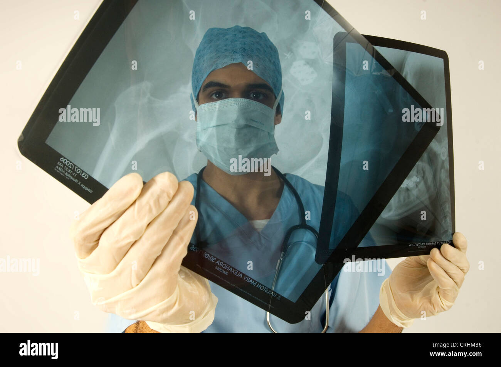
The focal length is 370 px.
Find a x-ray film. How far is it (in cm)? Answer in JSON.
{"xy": [385, 148], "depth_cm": 69.7}
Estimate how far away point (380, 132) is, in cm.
69.3
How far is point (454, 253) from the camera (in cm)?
71.8
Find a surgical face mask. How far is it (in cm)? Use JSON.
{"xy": [236, 133], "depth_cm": 61.4}
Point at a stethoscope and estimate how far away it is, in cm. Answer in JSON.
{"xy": [285, 239], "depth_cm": 67.2}
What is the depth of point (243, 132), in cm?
61.7
